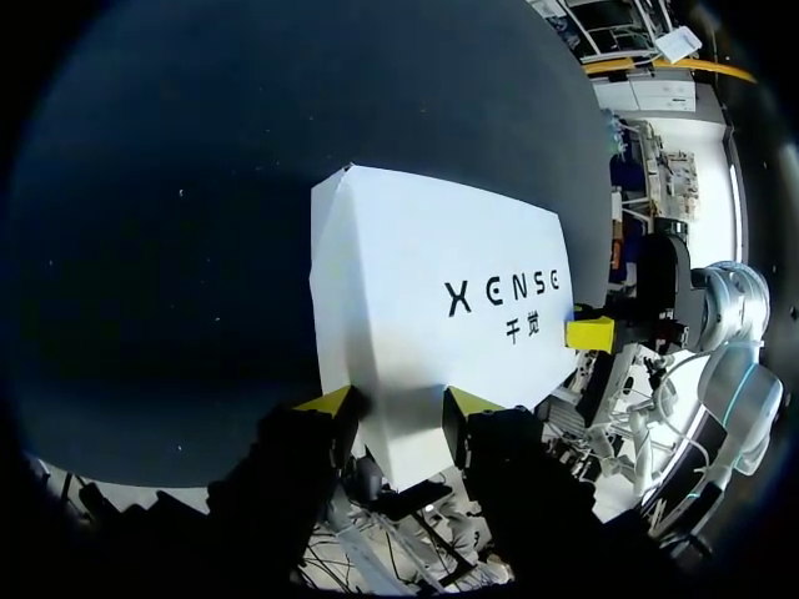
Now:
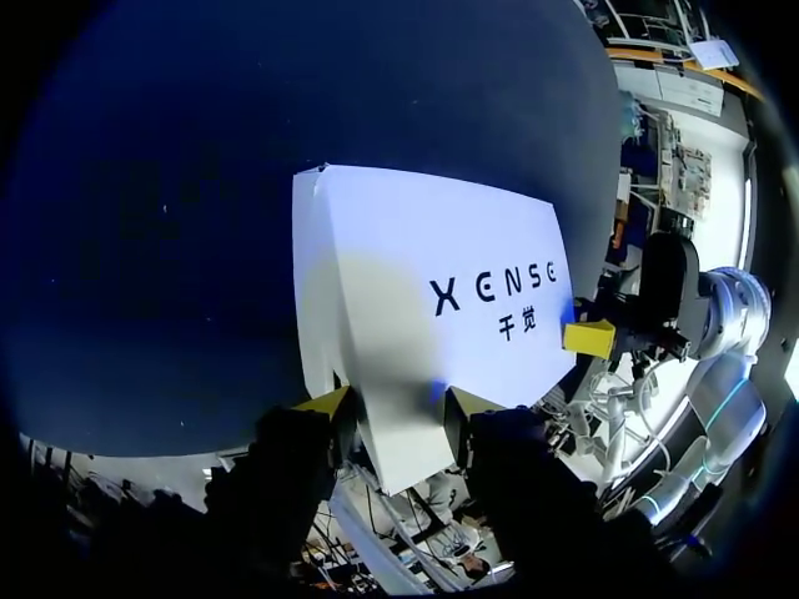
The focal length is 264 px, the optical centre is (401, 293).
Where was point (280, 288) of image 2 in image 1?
[300, 290]
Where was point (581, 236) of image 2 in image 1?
[581, 248]
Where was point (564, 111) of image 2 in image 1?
[552, 125]
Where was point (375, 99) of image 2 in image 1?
[387, 110]
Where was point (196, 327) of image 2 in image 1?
[205, 331]
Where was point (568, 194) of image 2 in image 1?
[566, 205]
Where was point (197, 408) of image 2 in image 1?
[201, 431]
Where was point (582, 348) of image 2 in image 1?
moved
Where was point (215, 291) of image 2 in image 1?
[229, 289]
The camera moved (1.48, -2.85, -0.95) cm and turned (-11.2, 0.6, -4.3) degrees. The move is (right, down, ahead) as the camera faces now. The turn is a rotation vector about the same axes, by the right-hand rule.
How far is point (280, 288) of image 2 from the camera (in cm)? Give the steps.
Match in image 1: (300, 290)
Lens distortion: too large to triangulate
Depth ≈ 13.8 cm
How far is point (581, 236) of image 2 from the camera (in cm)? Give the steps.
Match in image 1: (581, 248)
Lens distortion: too large to triangulate
Depth ≈ 35.0 cm
